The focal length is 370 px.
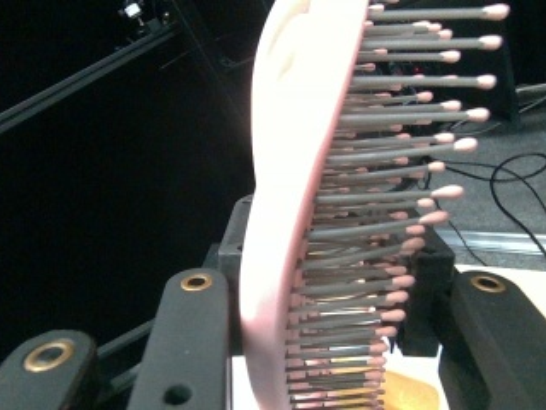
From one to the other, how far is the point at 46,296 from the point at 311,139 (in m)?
1.146

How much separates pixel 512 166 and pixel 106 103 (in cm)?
144.5

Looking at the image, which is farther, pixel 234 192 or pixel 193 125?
pixel 234 192

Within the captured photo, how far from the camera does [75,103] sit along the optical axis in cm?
104.4

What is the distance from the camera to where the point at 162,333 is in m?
0.062

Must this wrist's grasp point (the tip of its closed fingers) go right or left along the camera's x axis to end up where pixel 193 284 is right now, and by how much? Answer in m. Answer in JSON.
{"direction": "left", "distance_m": 0.028}

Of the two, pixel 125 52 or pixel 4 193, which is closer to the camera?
pixel 4 193

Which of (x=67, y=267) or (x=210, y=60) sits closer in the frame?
(x=67, y=267)

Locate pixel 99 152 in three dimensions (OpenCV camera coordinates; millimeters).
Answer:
(-506, -152, 1093)

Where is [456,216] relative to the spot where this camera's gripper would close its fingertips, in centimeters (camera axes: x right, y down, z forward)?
(65.4, 3.2, 121.0)

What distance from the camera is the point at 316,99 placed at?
0.197ft

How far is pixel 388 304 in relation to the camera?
7.8 cm

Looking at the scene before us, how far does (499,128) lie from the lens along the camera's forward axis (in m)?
1.607

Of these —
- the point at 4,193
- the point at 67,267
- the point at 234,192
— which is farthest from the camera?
the point at 234,192

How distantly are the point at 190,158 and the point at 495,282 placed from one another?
1.305 m

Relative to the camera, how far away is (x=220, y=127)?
141.4cm

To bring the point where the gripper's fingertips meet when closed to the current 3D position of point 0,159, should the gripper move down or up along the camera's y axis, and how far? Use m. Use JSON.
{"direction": "up", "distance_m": 0.119}

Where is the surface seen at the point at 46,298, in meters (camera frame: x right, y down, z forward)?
(-0.603, 0.249, 0.997)

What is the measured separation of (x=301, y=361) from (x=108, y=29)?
1317 millimetres

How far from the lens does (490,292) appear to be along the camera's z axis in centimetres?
7.0

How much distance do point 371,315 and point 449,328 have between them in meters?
0.016

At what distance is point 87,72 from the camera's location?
3.486 ft

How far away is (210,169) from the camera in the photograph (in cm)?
138.7

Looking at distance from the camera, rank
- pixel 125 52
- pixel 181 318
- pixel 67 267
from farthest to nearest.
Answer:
pixel 125 52
pixel 67 267
pixel 181 318

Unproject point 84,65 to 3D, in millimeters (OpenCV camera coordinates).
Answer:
(-554, -410, 1097)

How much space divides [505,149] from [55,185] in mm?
1617

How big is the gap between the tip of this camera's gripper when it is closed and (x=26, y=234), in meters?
1.067
